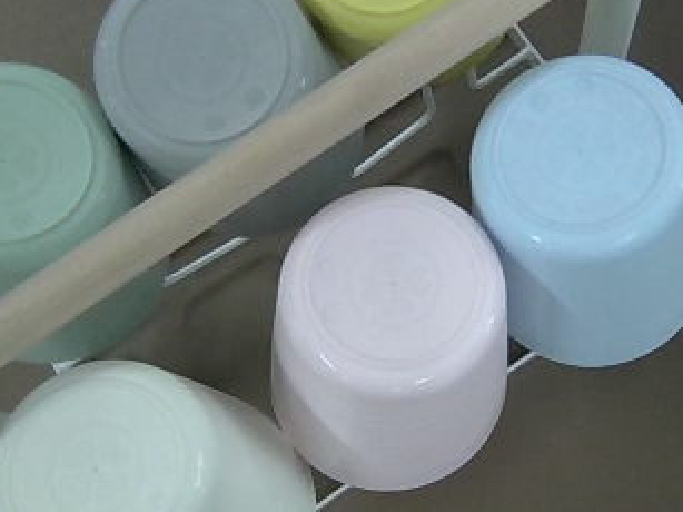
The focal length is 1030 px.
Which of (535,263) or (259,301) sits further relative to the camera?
(259,301)

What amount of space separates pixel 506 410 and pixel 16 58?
0.25 metres

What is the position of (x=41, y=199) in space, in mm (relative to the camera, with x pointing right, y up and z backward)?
(-75, 14, -274)

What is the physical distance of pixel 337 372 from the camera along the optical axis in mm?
254

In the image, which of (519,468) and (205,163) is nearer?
(205,163)

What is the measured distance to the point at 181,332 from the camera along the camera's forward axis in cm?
42.3

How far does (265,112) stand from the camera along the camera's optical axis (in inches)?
10.71

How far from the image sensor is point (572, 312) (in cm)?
28.1

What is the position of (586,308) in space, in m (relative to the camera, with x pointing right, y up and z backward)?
(0.067, -0.014, -0.277)

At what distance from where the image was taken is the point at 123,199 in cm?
28.4

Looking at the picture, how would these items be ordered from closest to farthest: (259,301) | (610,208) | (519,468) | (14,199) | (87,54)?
(610,208), (14,199), (519,468), (259,301), (87,54)

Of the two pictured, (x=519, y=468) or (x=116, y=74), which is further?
(x=519, y=468)

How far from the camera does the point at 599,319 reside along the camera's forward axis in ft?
0.93

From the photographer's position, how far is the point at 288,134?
25.4cm

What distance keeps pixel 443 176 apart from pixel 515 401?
9.5 centimetres

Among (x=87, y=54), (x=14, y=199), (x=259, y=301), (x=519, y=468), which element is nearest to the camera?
(x=14, y=199)

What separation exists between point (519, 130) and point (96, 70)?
110 mm

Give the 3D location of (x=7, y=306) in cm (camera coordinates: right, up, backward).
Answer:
(-7.7, -1.2, -25.2)

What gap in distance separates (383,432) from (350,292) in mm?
42

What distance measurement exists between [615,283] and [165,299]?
21.5 centimetres

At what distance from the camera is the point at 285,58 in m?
0.27

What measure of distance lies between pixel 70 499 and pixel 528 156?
5.44 inches

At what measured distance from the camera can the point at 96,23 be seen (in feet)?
1.50
